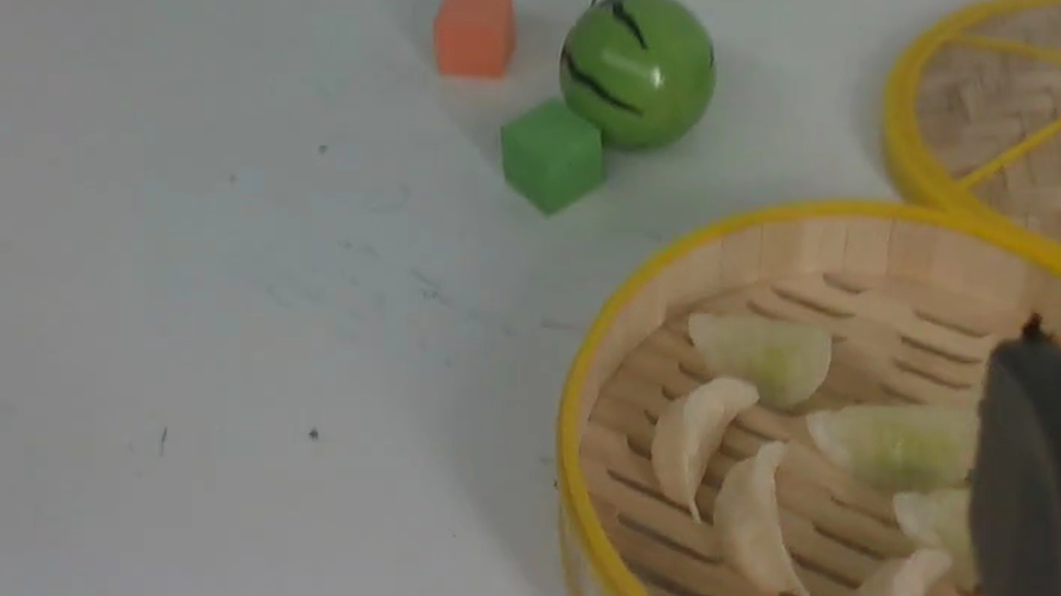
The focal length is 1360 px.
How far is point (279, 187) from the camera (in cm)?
68.6
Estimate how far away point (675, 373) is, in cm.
52.9
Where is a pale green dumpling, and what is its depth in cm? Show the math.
Location: (899, 447)
Edges: (893, 406), (893, 491)
Size in the image = 491 - 406 = 85 px
True size ≈ 3.0 cm
Depth = focal length * true size / size in the image = 1360 * 3.0 / 85 = 48.0 cm
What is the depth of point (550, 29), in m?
0.775
